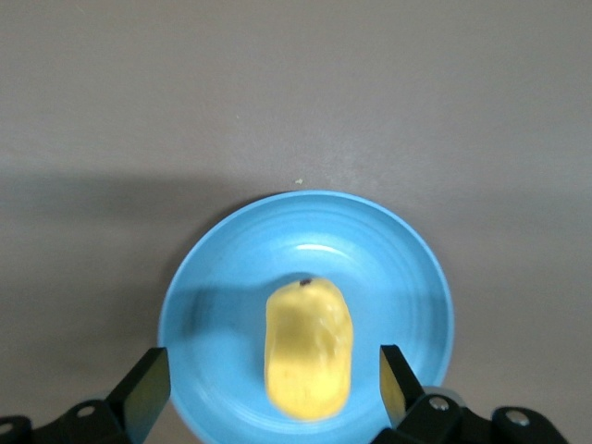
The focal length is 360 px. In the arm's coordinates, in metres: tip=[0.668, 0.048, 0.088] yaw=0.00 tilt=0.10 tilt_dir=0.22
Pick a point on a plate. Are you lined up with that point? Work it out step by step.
Plate: at (222, 277)
Going straight down, the gripper lands at: (271, 317)
Offset right in the picture ≈ -0.031 m
Offset up in the picture ≈ 0.018 m
Picture right, in the arm's axes = (cos(yaw), sin(yaw)) = (cos(0.00), sin(0.00)) = (1.000, 0.000)
Picture up, in the arm's axes = (-sin(yaw), cos(yaw)) = (0.000, 1.000)
Move = offset right * picture right + offset up * picture up = -0.031 * (1.000, 0.000) + 0.018 * (0.000, 1.000) = (-0.031, 0.018) m
Goal = tip + move = (0.668, 0.048) + (-0.031, 0.018) = (0.637, 0.066) m
Length of the move = sqrt((-0.031)^2 + 0.018^2) = 0.036 m
Lined up (within 0.02 m)? 0.036 >= 0.02, so no
